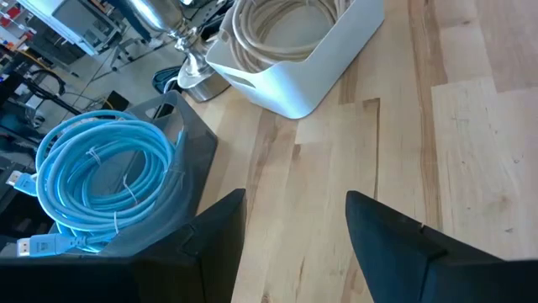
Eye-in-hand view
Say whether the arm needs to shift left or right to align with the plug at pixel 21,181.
left

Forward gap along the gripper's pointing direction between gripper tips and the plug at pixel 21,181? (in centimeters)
18.3

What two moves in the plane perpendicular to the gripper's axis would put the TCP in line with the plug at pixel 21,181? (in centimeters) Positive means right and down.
(-29.8, 8.0)

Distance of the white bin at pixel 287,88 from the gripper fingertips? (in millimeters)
182

